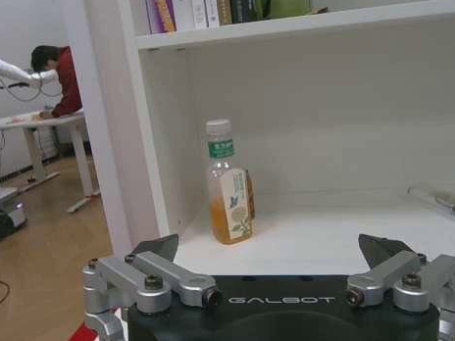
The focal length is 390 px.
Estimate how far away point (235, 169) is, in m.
0.62
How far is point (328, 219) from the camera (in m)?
0.70
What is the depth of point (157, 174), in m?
0.61
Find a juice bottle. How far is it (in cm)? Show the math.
Location: (227, 181)
Endpoints: (222, 120), (235, 242)
Span in pixels = √((235 − 222)² + (242 − 120)²) = 123 px
Real span ≈ 20.2 cm
Depth = focal length × real span / span in pixels = 390 × 20.2 / 123 = 64.0 cm
